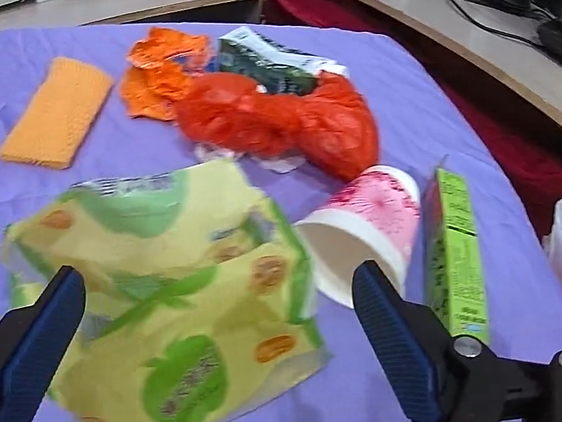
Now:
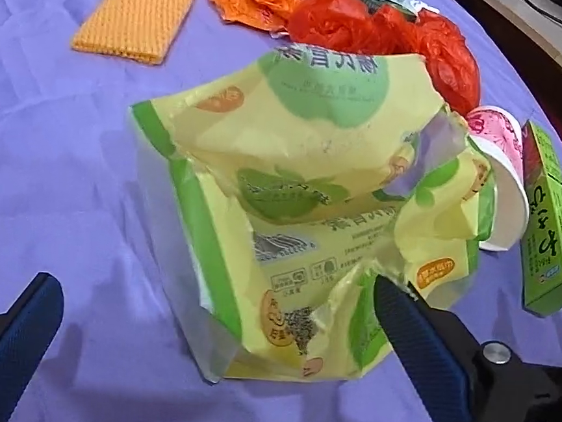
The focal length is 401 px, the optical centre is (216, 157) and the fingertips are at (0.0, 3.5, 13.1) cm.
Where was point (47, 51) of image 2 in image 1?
out of view
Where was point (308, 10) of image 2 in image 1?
[188, 102]
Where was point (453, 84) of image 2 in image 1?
[337, 151]
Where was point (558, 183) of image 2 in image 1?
[463, 233]
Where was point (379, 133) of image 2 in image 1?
[183, 237]
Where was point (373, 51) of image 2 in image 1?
[251, 132]
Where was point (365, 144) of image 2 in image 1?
[171, 248]
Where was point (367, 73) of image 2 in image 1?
[161, 190]
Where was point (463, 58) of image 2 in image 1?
[346, 122]
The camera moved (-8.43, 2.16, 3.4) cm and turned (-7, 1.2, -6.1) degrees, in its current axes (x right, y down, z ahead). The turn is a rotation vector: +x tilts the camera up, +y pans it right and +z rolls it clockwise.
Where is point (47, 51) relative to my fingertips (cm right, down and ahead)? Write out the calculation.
In image 1: out of view, so can't triangulate
Depth by eye ≈ 25.9 cm
Right of the camera ≈ -12.0 cm
Down from the camera ≈ -7.5 cm
From the fingertips = (right, down, depth) − fingertips = (-12.0, -7.5, 25.9) − (0.0, 3.5, 13.1) = (-12.0, -11.0, 12.8) cm
Is that point where the fingertips would close? no
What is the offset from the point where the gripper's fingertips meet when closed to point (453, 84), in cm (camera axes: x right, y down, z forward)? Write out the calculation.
In image 1: (337, 151)
Lens distortion: too large to triangulate
Depth by eye ≈ 24.1 cm
Right of the camera ≈ 16.6 cm
Down from the camera ≈ -5.0 cm
From the fingertips = (right, down, depth) − fingertips = (16.6, -5.0, 24.1) − (0.0, 3.5, 13.1) = (16.6, -8.5, 11.0) cm
Is that point where the fingertips would close? no
